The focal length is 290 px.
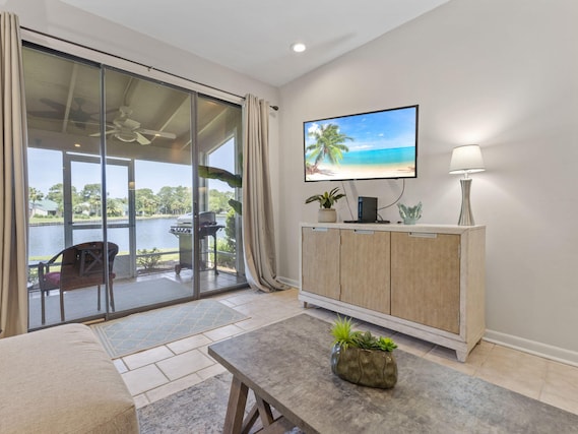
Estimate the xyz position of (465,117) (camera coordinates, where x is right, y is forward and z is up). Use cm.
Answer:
(148, 243, 83)

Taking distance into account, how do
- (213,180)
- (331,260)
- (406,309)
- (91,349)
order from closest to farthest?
1. (91,349)
2. (406,309)
3. (331,260)
4. (213,180)

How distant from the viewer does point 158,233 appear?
121 inches

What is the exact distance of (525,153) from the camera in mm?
2163

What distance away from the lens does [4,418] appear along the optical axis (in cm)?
77

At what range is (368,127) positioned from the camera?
9.34 ft

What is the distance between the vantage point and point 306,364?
117 cm

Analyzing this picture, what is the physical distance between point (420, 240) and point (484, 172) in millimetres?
820

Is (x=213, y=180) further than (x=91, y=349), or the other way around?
(x=213, y=180)

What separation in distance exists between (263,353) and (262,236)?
2423 millimetres

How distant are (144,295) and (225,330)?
3.57 ft

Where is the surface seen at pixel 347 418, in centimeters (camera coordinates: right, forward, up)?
(18, 87, -61)

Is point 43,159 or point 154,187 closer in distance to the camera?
point 43,159

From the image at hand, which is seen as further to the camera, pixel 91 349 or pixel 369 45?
pixel 369 45

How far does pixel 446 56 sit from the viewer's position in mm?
2522

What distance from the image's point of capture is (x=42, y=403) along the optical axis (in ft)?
2.73

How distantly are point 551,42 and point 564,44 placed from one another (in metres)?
0.08

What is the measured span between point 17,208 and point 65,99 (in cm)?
104

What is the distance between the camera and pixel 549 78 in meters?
2.06

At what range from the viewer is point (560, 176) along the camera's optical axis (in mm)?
2036

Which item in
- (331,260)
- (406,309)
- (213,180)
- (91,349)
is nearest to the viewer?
(91,349)

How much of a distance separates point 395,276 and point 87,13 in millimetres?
3408

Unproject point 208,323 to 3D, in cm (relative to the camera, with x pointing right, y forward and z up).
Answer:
(-73, 261, -97)
